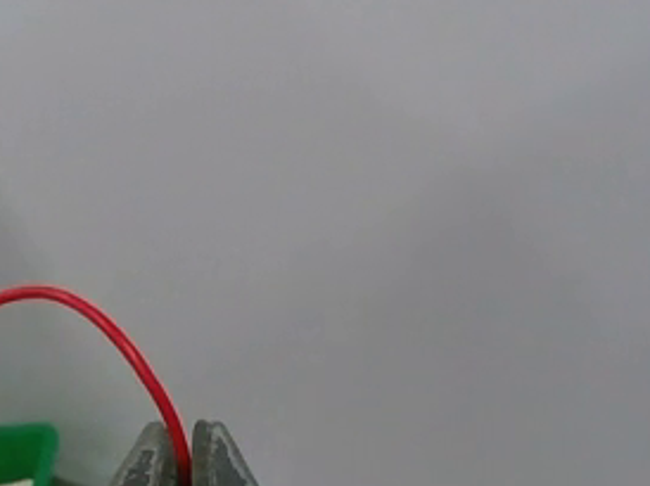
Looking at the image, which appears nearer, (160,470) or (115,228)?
(160,470)

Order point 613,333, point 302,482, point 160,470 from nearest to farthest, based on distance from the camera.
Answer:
point 160,470
point 613,333
point 302,482

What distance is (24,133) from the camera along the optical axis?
0.730 m

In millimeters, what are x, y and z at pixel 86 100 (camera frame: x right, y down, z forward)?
(-179, -106, 690)

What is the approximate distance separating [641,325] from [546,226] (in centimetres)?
8.7

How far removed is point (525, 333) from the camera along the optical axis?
2.105 feet

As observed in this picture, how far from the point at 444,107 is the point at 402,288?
13.8cm

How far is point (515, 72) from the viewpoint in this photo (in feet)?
1.833

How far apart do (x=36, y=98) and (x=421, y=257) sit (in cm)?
31.8

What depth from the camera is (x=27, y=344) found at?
868 millimetres

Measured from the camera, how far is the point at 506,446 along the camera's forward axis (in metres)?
0.694

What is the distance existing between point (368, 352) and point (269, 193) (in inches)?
5.61

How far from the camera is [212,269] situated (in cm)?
72.2

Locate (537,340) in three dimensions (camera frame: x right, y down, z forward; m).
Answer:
(0.140, 0.066, 0.639)

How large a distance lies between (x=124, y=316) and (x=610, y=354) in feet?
1.295

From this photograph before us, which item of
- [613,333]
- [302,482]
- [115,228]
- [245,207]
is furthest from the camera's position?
[302,482]

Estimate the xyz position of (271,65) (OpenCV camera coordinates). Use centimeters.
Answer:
(-3.6, -11.5, 61.6)

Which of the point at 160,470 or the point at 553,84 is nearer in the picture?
the point at 160,470

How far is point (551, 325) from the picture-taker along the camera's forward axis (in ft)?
2.067

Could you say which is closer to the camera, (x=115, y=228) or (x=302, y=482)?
(x=115, y=228)

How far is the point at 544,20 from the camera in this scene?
539 mm

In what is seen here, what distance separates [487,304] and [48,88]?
0.360 m

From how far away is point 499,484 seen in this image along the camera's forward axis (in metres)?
0.715
